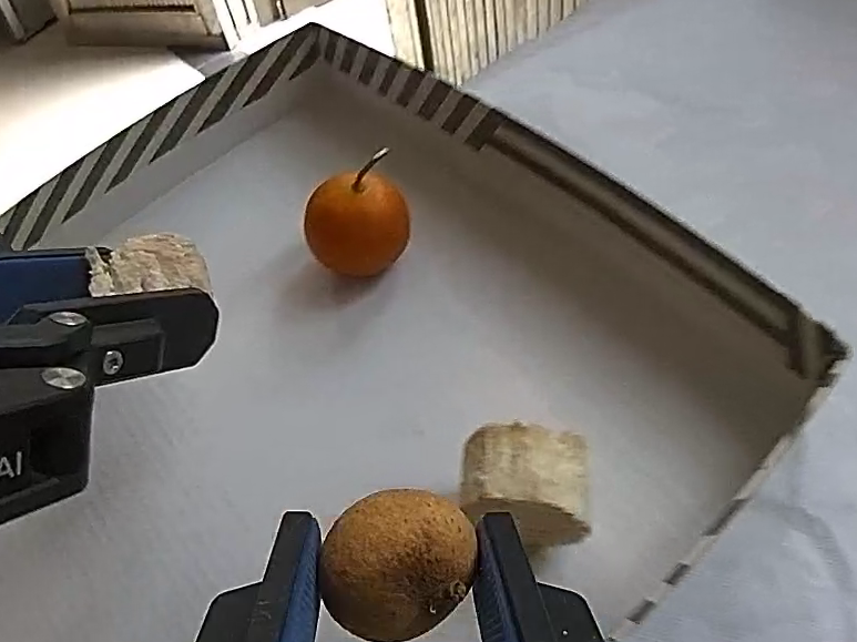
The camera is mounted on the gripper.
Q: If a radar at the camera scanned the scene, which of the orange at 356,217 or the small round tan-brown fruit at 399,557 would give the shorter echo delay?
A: the small round tan-brown fruit
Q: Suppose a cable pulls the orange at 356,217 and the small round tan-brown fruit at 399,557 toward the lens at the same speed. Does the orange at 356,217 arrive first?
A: no
